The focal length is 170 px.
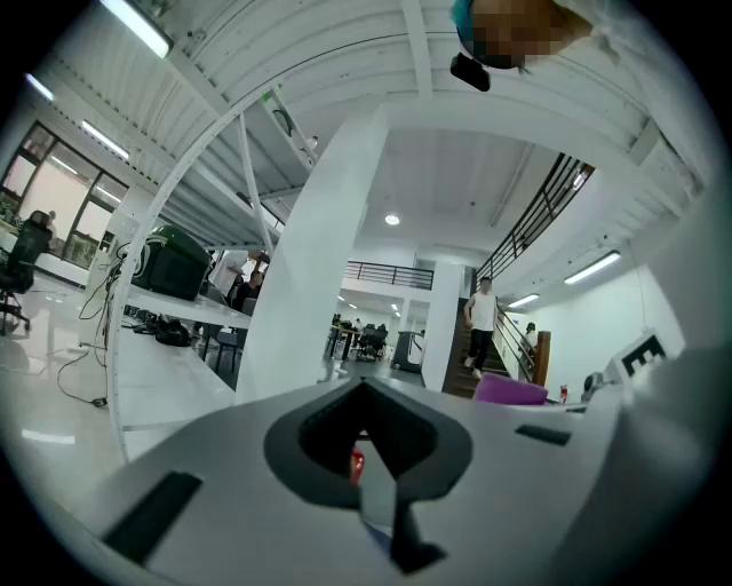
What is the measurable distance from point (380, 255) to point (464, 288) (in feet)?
10.811

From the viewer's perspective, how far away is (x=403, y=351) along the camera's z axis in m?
4.090

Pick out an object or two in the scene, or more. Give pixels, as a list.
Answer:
- person (483,316)

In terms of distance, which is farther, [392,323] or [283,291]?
[392,323]

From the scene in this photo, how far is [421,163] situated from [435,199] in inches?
52.62

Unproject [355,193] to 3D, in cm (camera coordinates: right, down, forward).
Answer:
(-4.5, -47.3, 75.6)

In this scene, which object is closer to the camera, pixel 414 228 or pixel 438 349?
pixel 438 349

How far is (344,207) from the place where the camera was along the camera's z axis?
2.286 ft

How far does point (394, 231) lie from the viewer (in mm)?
6368

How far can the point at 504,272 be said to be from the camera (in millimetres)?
3214

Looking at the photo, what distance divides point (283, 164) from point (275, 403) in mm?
1089

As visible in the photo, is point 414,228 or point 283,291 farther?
point 414,228

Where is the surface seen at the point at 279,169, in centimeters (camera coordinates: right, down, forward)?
(-47.8, -69.5, 79.6)

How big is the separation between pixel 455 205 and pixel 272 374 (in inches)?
242.91

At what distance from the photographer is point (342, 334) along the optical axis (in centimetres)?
418.5

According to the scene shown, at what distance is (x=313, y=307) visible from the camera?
615mm

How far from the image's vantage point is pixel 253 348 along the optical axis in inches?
21.07

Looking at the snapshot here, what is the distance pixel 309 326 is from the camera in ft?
1.989
